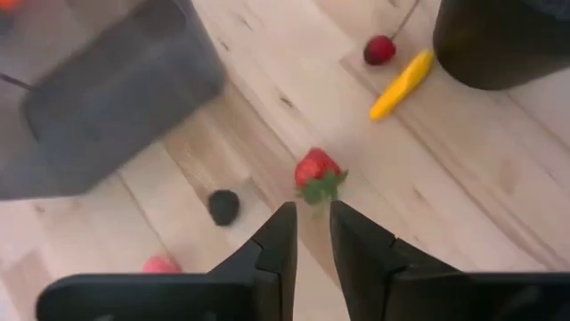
<question>If the camera pans steadily, which direction, left or right, makes the cherry @ (379, 49) drop out of view soonest?</question>
<answer>Left.</answer>
<question>If the gripper's shell got scuffed by the cherry @ (379, 49), which side, right or left in the camera's view, would the scuff least likely be on?</question>
<answer>Left.</answer>
